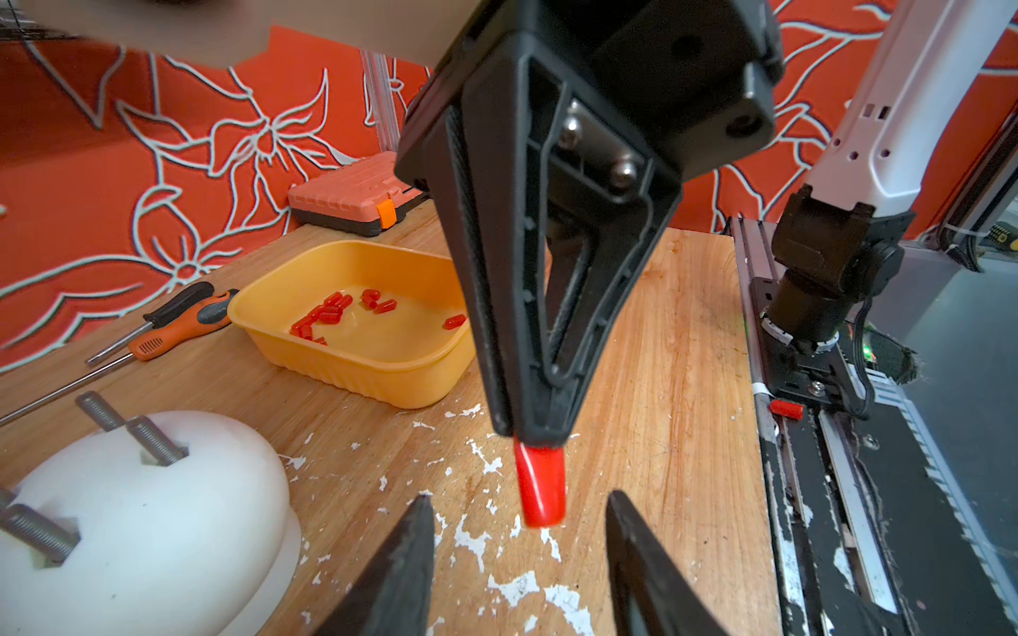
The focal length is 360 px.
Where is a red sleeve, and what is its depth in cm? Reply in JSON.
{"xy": [542, 483], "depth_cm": 8.4}
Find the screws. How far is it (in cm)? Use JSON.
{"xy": [149, 438], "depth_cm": 16.3}
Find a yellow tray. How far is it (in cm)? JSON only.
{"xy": [353, 374], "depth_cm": 31.0}
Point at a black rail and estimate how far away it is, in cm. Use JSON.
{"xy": [881, 523], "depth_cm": 24.7}
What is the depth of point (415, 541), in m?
0.080
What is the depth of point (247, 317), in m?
0.348
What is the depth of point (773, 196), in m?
0.619
